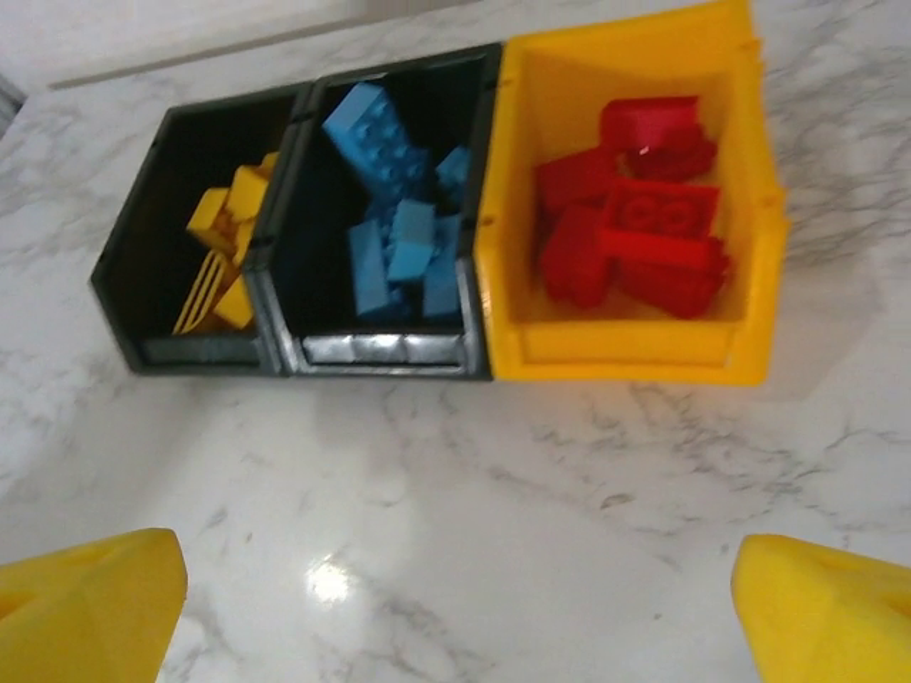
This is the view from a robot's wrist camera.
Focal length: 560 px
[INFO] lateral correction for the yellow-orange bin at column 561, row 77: right
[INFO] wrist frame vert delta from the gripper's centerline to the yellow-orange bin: 8 centimeters up
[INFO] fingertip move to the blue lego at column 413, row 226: 3 centimeters to the left; 0 centimeters up; 23 centimeters forward
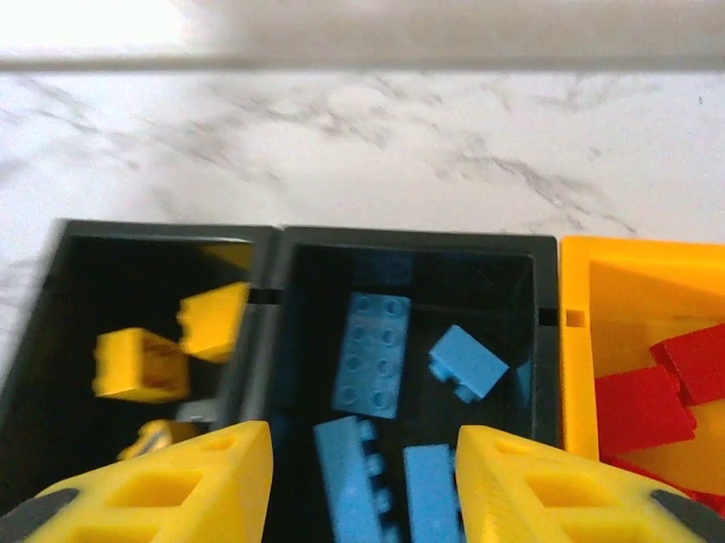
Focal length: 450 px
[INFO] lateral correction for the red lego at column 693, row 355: right
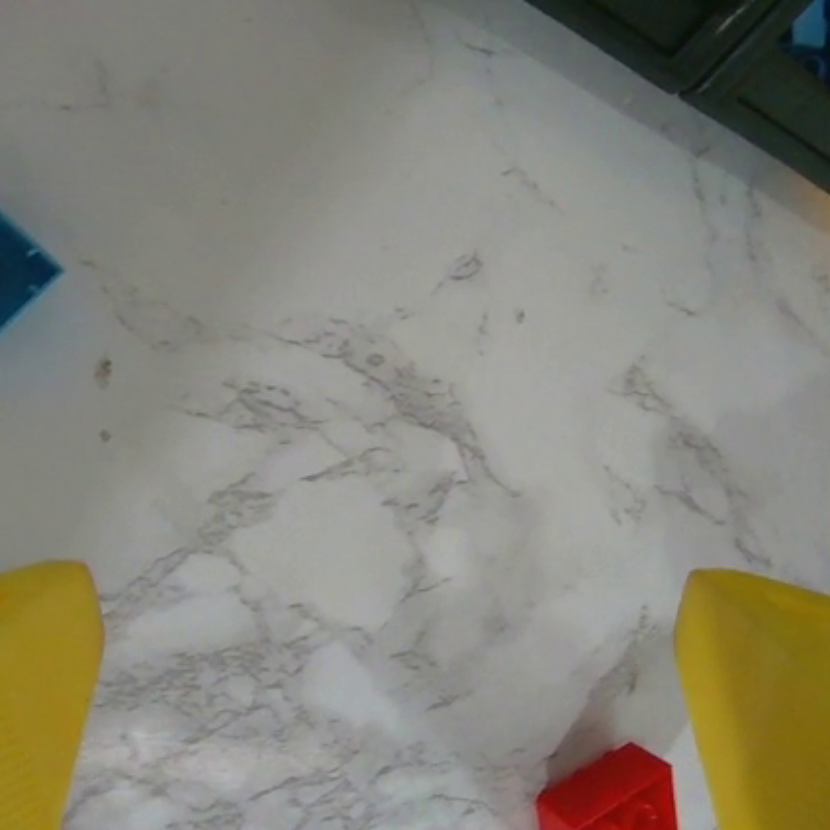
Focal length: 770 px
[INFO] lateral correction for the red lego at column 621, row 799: right
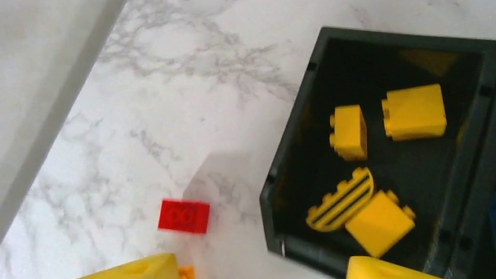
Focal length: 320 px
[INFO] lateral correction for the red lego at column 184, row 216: left
